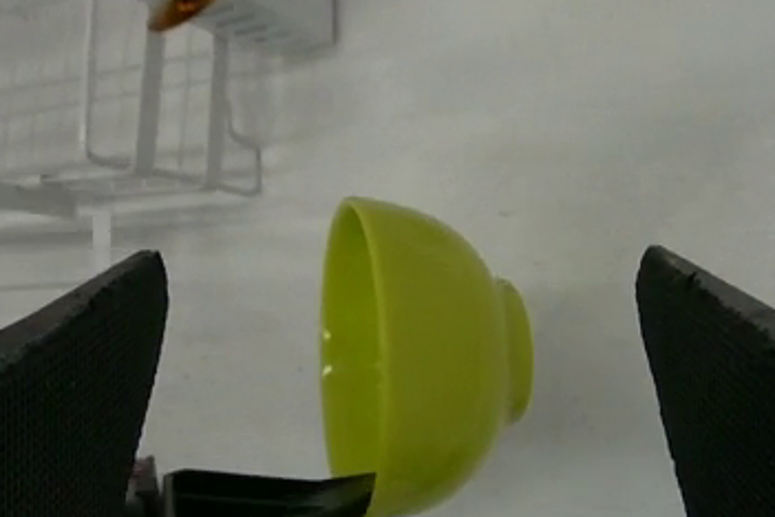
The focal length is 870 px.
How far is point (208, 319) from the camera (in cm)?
52.9
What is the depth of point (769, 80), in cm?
41.1
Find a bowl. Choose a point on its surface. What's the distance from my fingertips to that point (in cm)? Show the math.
Where the fingertips would meet: pixel (402, 244), depth ≈ 14.9 cm
Bowl: pixel (425, 336), depth ≈ 25.9 cm
Ahead = object depth − fingertip depth = 25.9 − 14.9 = 11.0 cm
Right of the fingertips ≈ 0.6 cm
Down from the fingertips ≈ 4.1 cm
Straight-line distance = √(ahead² + right² + down²) = √(11.0² + 0.6² + 4.1²) = 11.8 cm
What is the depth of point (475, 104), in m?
0.478
